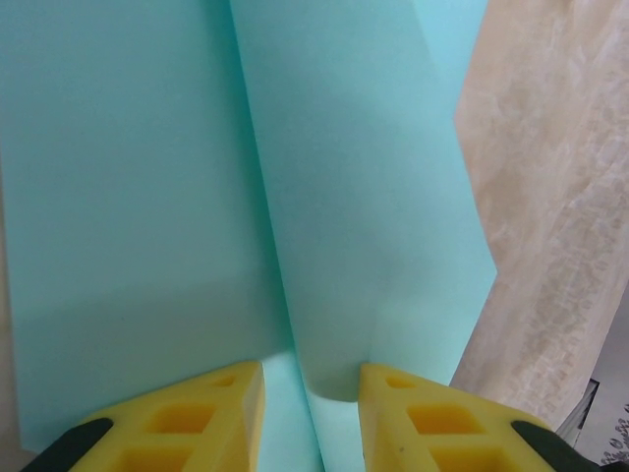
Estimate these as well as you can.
<question>At what distance from the camera does the surface at (416, 68) appear?</question>
<answer>9.3cm.</answer>
<question>Determine the distance from the surface at (351, 442) to the surface at (443, 22).</question>
<answer>11.8cm.</answer>
<question>Where along the depth axis is the surface at (359, 121), counting from the camera?</question>
<answer>8.4cm.</answer>
<question>Depth to the surface at (351, 442), please.</question>
<answer>11.2cm.</answer>
<question>what's the real distance the surface at (383, 172) to the surface at (416, 68)</question>
<answer>2.7cm.</answer>
